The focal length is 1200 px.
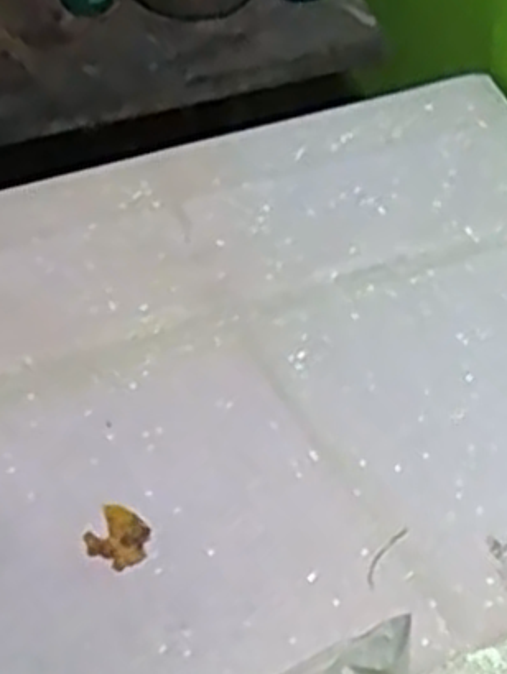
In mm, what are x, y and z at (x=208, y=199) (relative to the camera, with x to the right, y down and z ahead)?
(-30, -91, 806)

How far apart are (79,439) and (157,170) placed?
0.744 feet

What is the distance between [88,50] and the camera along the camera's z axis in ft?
3.02

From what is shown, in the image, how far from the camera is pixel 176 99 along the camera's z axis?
908 mm

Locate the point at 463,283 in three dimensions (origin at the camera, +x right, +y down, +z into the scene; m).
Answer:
(0.136, -0.034, 0.773)

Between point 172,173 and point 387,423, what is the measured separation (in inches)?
9.55

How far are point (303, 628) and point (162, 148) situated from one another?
1.237 ft

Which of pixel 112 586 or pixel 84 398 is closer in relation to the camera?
pixel 112 586

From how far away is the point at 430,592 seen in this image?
2.052 feet

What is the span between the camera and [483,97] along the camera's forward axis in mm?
884

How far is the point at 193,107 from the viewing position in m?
0.91

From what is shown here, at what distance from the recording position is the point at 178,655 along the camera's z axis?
1.956 feet

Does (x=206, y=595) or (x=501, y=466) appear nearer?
(x=206, y=595)

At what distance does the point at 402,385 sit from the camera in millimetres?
717

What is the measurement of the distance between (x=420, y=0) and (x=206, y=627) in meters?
0.59

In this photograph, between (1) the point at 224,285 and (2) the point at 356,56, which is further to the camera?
(2) the point at 356,56

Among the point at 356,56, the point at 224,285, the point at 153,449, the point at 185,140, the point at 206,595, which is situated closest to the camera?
the point at 206,595

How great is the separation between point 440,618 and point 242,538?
0.373 ft

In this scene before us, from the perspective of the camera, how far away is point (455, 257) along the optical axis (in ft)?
2.59

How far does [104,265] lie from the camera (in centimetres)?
76.0

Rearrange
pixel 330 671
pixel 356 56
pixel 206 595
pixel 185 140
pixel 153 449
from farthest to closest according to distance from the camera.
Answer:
pixel 356 56, pixel 185 140, pixel 153 449, pixel 206 595, pixel 330 671

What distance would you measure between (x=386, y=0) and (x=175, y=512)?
0.56 meters

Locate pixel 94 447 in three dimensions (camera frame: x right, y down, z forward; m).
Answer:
(-0.089, 0.063, 0.678)
